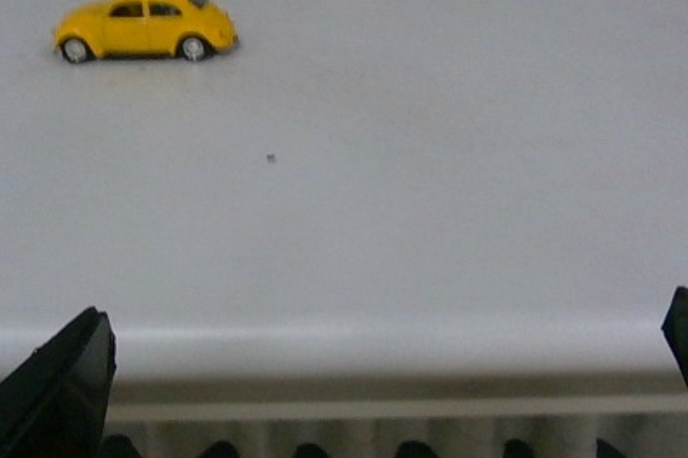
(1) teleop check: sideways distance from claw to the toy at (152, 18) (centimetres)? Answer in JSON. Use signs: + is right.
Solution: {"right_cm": -11.5}
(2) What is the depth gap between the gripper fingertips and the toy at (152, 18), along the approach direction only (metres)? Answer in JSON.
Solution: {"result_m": 0.388}
